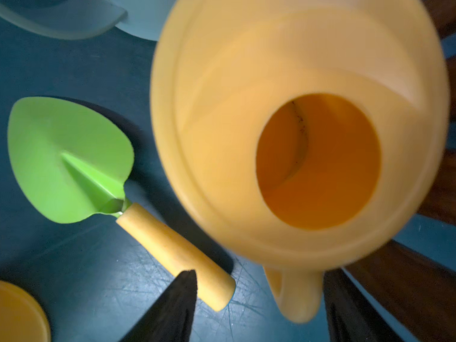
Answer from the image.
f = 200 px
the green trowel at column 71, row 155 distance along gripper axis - 6.7 centimetres
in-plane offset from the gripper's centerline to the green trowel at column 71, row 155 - 12.9 centimetres left / 3.6 centimetres up
